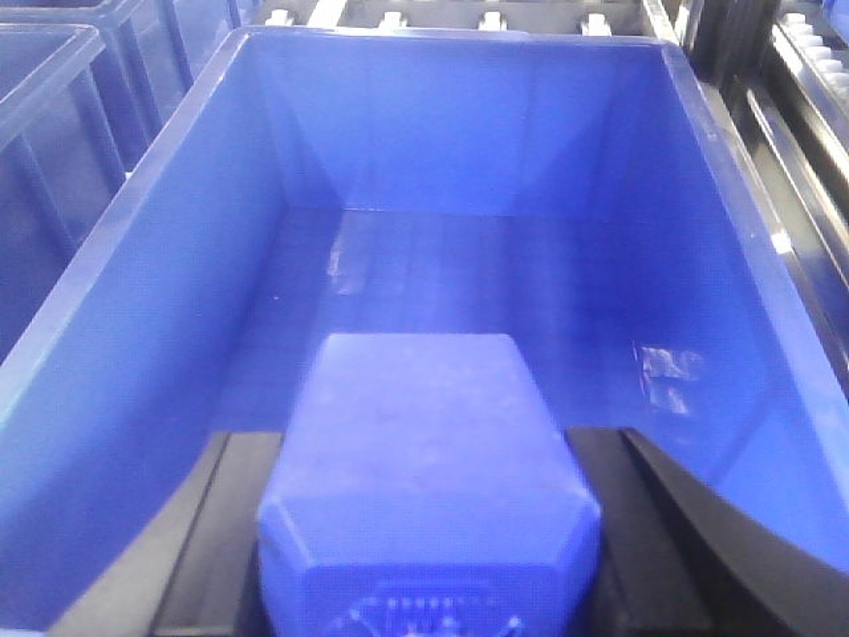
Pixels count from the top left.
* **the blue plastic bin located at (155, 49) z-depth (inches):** 25.8
